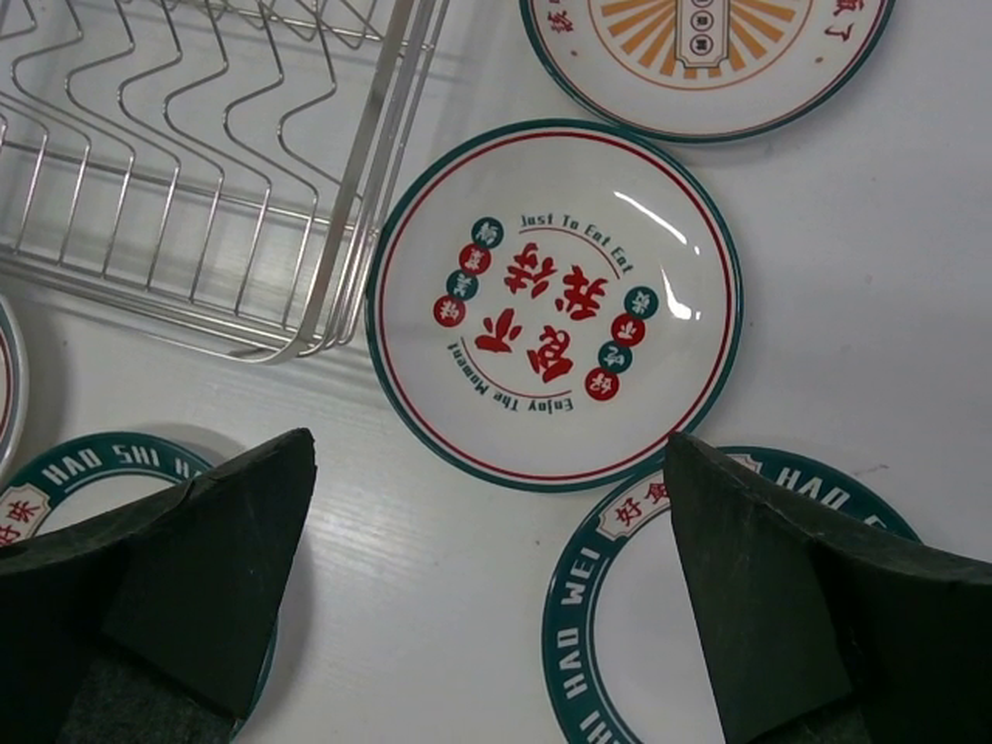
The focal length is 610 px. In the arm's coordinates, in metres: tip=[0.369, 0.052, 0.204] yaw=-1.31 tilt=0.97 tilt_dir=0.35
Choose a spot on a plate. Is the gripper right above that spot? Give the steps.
Plate: at (552, 301)
Spot straight below the gripper: (547, 433)
Error right in the image: about 0.003 m
Error up in the image: about 0.074 m
Image right, in the arm's axes = (cos(yaw), sin(yaw)) = (cos(-1.31), sin(-1.31)) = (0.258, -0.966)
Image up, in the arm's axes = (-sin(yaw), cos(yaw)) = (0.966, 0.258)
Move = error right * image right + error up * image up = 0.003 * (0.258, -0.966) + 0.074 * (0.966, 0.258) = (0.072, 0.016) m
Goal = tip + move = (0.369, 0.052) + (0.072, 0.016) = (0.441, 0.068) m
Length of the move = sqrt(0.072^2 + 0.016^2) = 0.074 m
Lined up (within 0.02 m)? 0.074 >= 0.02, so no
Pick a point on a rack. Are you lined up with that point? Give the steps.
Rack: at (197, 155)
Spot straight below the gripper: (547, 433)
Error right in the image: about -0.219 m
Error up in the image: about 0.171 m
Image right, in the arm's axes = (cos(yaw), sin(yaw)) = (cos(-1.31), sin(-1.31)) = (0.258, -0.966)
Image up, in the arm's axes = (-sin(yaw), cos(yaw)) = (0.966, 0.258)
Move = error right * image right + error up * image up = -0.219 * (0.258, -0.966) + 0.171 * (0.966, 0.258) = (0.109, 0.256) m
Goal = tip + move = (0.369, 0.052) + (0.109, 0.256) = (0.478, 0.308) m
Length of the move = sqrt(0.109^2 + 0.256^2) = 0.278 m
Lined up (within 0.02 m)? 0.278 >= 0.02, so no
